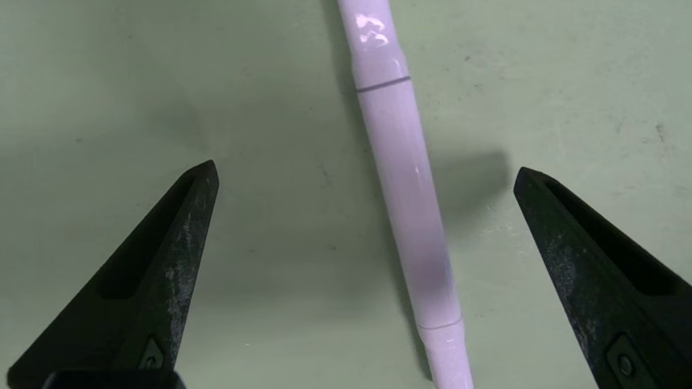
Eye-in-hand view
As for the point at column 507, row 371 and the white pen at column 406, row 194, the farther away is the point at column 507, row 371.
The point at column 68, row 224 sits 13.3 cm from the camera.
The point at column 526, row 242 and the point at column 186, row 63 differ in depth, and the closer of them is the point at column 186, row 63.
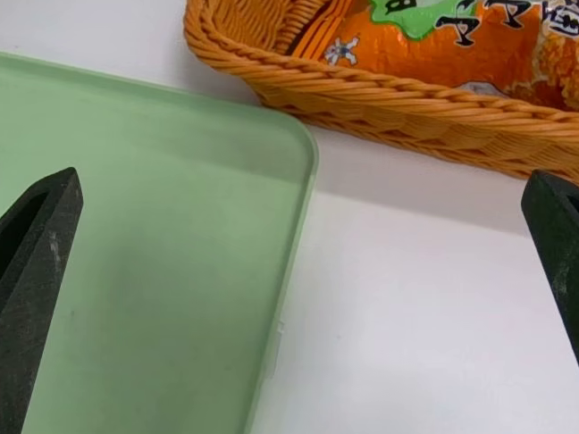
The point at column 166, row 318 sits 30.9 cm from the camera.
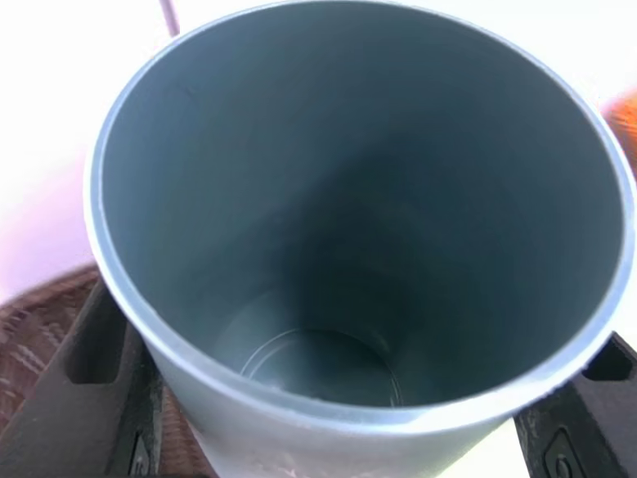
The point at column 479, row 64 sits 9.2 cm from the camera.
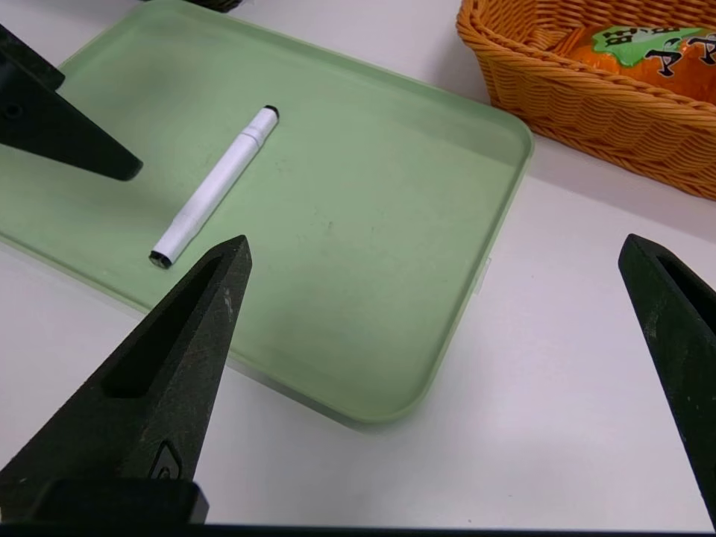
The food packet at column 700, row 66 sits 31.5 cm from the camera.
